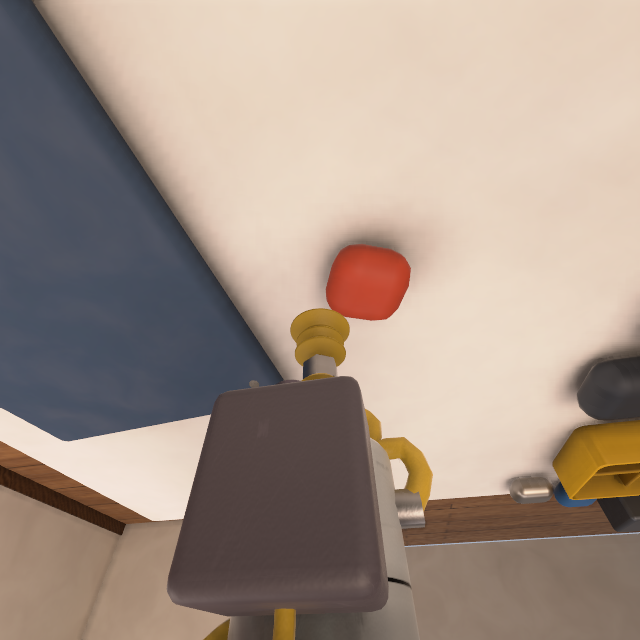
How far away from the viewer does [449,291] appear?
213mm

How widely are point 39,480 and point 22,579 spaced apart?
0.612 m

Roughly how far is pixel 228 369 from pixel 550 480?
468mm

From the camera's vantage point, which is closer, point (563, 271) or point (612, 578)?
point (563, 271)

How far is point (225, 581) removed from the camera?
4.5 cm

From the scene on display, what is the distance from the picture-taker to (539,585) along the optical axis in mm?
3289

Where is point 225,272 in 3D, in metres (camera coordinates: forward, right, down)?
(0.201, -0.059, -0.030)

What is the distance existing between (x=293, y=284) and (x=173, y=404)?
6.08 inches

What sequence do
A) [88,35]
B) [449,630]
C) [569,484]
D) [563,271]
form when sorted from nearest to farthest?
[88,35], [563,271], [569,484], [449,630]

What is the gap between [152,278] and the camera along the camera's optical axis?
0.182 metres

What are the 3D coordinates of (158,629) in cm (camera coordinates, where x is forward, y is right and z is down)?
(243.1, -121.8, 233.4)

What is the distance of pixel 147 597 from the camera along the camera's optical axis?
2.591m

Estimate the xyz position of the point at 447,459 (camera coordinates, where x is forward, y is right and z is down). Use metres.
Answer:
(0.390, 0.154, 0.169)

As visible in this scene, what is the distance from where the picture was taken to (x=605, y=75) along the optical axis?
13.5 centimetres

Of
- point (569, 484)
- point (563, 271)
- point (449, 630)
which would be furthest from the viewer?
point (449, 630)

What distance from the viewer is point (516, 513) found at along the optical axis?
2.917 metres

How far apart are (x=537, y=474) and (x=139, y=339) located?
19.50 inches

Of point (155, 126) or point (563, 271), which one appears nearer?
point (155, 126)

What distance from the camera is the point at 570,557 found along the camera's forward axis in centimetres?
339.1

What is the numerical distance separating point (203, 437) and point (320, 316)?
285 millimetres

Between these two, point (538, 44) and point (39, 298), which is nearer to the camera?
point (538, 44)

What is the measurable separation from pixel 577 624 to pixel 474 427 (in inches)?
176.84

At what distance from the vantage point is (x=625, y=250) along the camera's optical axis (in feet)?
0.631
